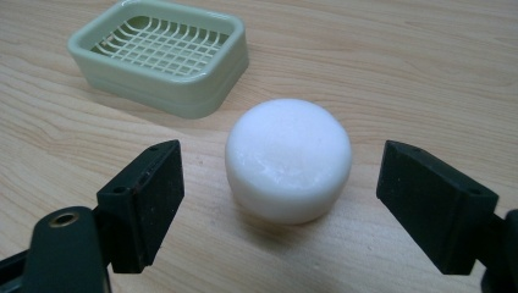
Question: After flipping this image so left swaps with right, is the pale green soap dish at <161, 56> on the right or left?
Answer: Right.

Question: If this image were projected onto a see-through screen, is the pale green soap dish at <161, 56> on the right or left for viewers on the projector's side?
Answer: Left.

